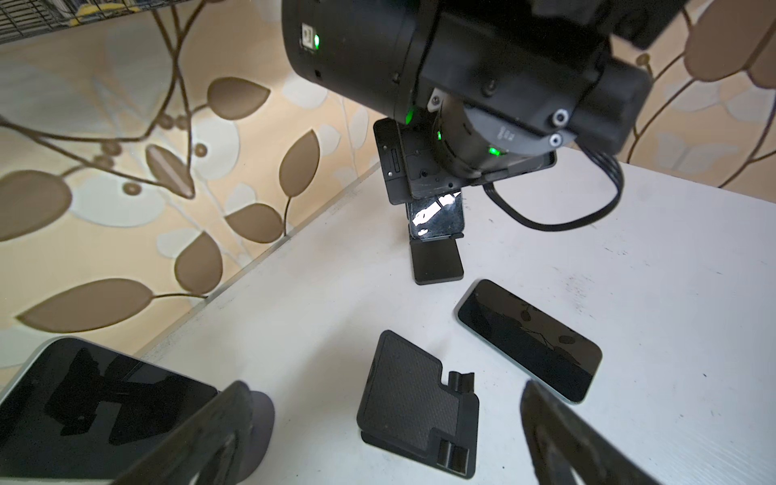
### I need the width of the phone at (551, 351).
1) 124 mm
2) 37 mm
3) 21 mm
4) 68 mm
4) 68 mm

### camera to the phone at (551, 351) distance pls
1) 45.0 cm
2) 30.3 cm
2) 30.3 cm

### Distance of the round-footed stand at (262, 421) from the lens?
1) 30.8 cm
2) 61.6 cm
1) 30.8 cm

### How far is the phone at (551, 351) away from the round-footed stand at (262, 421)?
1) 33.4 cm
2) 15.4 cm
1) 33.4 cm

